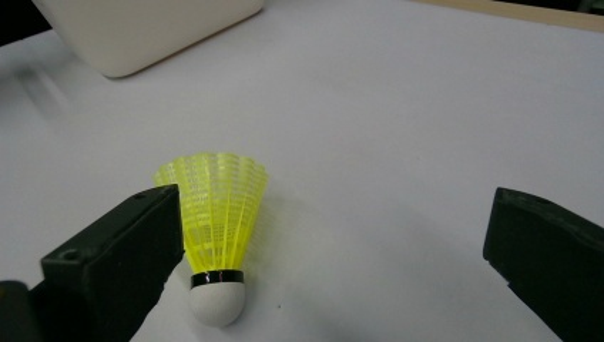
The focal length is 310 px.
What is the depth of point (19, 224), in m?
0.227
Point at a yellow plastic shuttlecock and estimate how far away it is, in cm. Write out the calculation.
Position in the image: (221, 180)
Endpoints: (203, 153), (244, 292)
Size in the image = √((244 − 203)² + (292 − 153)²) = 145 px
True size ≈ 7.4 cm
Depth = focal length × true size / size in the image = 310 × 7.4 / 145 = 15.8 cm
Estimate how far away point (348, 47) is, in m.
0.333
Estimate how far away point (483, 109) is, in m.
0.235
